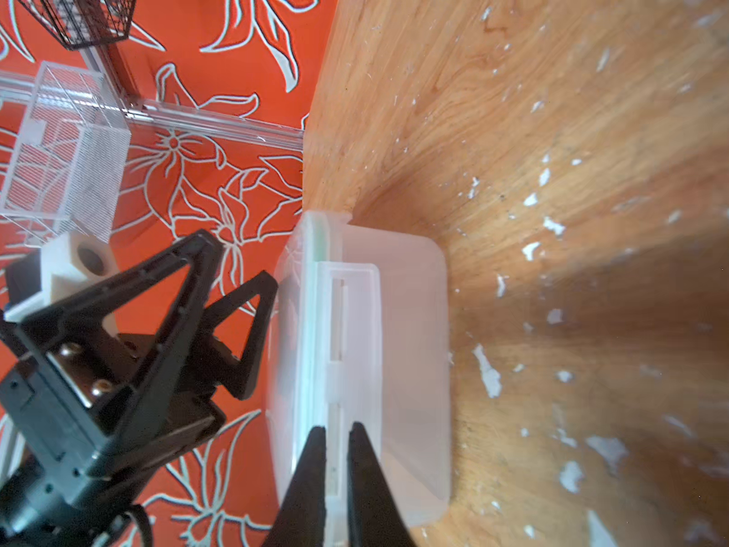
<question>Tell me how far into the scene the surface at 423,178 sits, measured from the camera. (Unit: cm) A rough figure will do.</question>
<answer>Around 19 centimetres.</answer>
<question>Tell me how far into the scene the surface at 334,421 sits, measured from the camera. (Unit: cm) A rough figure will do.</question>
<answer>Around 11 centimetres.</answer>
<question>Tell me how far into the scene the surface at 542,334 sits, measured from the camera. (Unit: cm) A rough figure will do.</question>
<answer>Around 11 centimetres.</answer>
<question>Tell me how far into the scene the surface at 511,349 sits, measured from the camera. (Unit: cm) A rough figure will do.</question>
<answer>Around 12 centimetres.</answer>
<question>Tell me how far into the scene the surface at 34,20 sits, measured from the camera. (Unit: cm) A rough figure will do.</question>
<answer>Around 44 centimetres.</answer>
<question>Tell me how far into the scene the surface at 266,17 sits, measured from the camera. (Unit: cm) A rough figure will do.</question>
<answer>Around 48 centimetres.</answer>
